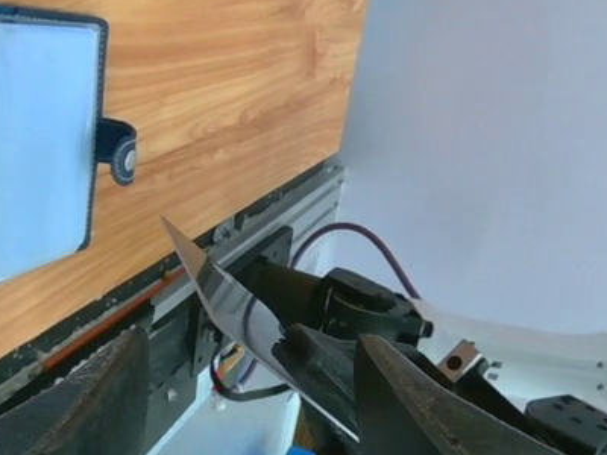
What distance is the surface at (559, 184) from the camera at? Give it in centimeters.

Approx. 74.7 cm.

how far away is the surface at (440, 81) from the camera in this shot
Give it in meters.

Approx. 0.752 m.

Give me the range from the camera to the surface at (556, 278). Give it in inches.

Approx. 30.7 in.

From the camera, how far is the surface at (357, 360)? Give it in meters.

Approx. 0.139 m.

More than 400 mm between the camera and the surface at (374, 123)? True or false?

True.

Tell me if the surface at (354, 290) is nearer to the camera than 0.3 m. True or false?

False.

